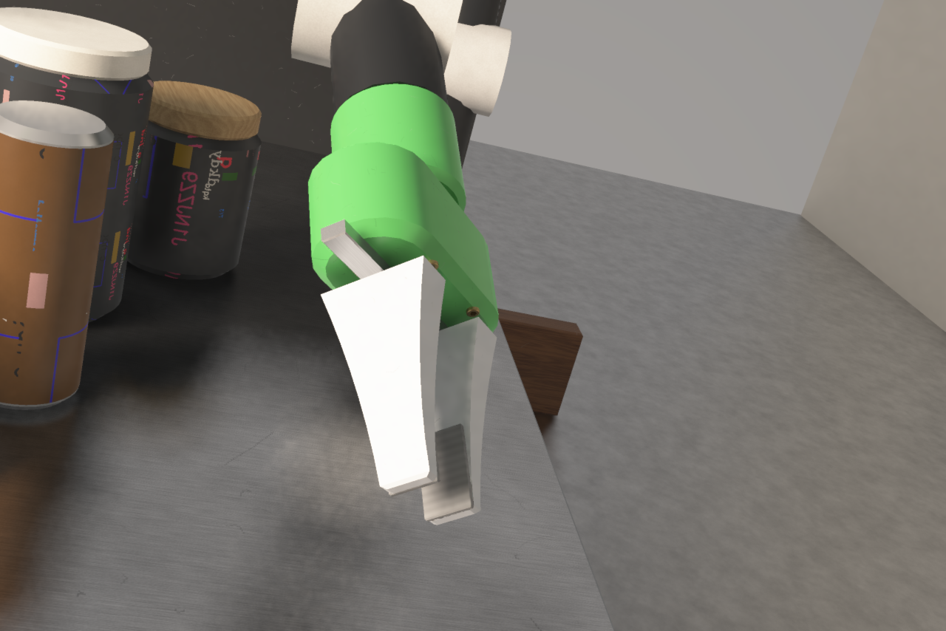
660 millimeters — is the can at column 48, row 246 closer than that to the camera? Reply YES or NO. YES
what depth is the surface at column 69, row 227 at about 478 millimeters
The jar at column 194, row 181 is how far from the camera? about 661 millimeters
Depth-wise, the surface at column 626, row 190 or the surface at column 366, row 386: which comes first? the surface at column 366, row 386
How far from the camera would you say the surface at column 427, row 255 is? about 373 millimeters
